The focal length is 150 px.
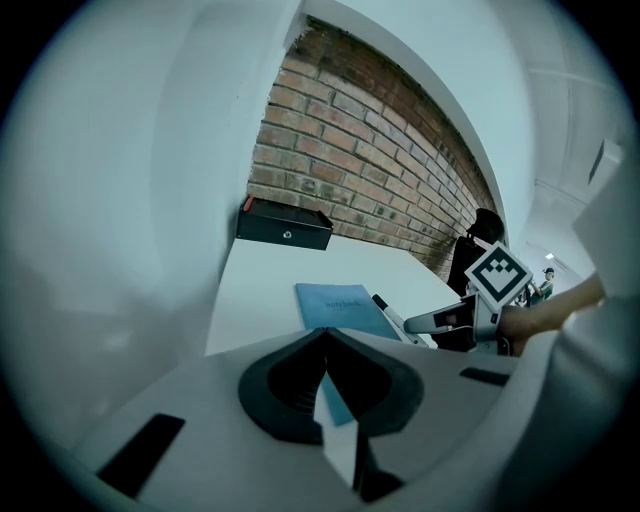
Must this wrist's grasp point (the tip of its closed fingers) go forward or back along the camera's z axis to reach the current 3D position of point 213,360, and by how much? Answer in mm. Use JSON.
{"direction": "back", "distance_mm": 58}

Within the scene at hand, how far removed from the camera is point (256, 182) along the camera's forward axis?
41.0 cm

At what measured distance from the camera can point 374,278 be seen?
39.7cm

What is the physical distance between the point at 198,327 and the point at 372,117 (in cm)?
75.6

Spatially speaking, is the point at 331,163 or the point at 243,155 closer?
the point at 243,155

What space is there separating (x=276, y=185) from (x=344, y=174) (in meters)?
0.230

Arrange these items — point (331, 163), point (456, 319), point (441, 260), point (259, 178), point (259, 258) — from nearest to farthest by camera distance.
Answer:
point (456, 319) < point (259, 258) < point (259, 178) < point (331, 163) < point (441, 260)

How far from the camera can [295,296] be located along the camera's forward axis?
251 millimetres

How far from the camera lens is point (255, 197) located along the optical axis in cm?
42.3

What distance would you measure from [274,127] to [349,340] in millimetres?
510

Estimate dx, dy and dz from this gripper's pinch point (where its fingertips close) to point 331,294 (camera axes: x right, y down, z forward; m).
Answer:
(0.009, 0.020, 0.162)

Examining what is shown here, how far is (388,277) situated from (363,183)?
0.346m

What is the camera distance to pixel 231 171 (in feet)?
0.878

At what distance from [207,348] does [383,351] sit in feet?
0.602

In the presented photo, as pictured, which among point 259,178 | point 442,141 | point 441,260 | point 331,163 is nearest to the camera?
point 259,178

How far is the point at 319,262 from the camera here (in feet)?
1.228

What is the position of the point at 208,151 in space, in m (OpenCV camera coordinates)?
(-0.174, -0.158, 0.172)

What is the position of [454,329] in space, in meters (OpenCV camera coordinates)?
(0.174, 0.099, 0.149)

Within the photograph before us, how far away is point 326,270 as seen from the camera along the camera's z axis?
353 millimetres

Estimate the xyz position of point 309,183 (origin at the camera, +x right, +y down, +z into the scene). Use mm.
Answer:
(-42, -231, 462)

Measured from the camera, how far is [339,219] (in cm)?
56.7

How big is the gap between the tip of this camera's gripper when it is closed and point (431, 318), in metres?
0.164

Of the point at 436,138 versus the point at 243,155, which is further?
the point at 436,138

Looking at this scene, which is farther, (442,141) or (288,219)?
(442,141)

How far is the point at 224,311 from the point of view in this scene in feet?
0.588

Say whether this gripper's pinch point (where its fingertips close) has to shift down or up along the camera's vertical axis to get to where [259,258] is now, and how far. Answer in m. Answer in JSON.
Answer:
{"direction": "up", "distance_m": 0.045}

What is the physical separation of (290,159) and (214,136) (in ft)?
0.876
